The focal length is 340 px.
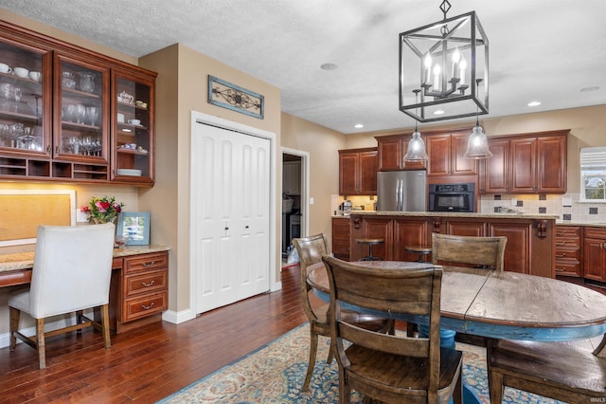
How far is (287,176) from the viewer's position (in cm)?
800

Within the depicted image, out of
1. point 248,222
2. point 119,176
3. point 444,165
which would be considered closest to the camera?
point 119,176

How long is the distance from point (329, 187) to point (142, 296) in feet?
15.1

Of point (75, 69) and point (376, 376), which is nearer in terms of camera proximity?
point (376, 376)

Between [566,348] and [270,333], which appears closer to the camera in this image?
[566,348]

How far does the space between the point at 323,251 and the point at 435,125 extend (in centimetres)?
528

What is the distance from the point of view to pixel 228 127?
376 cm

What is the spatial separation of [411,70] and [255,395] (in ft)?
11.8

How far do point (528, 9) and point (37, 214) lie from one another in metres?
4.36

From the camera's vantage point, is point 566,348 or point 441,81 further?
point 441,81

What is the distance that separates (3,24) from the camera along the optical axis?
2.47 metres

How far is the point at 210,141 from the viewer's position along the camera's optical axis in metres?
3.59

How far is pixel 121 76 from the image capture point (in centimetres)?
320

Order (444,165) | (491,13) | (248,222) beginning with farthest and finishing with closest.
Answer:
(444,165) → (248,222) → (491,13)

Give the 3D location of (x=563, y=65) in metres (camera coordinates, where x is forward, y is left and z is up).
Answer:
(3.75, -2.88, 1.50)

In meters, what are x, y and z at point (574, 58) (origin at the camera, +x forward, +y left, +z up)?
(3.55, -2.84, 1.50)

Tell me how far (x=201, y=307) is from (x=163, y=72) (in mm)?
2408

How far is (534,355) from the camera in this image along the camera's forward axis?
154 cm

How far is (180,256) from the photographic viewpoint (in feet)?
10.8

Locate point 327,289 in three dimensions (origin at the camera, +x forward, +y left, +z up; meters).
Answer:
(1.71, -0.12, -0.44)

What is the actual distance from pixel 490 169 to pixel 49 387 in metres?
6.28

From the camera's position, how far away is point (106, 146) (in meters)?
3.10

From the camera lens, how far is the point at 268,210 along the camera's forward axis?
439 centimetres
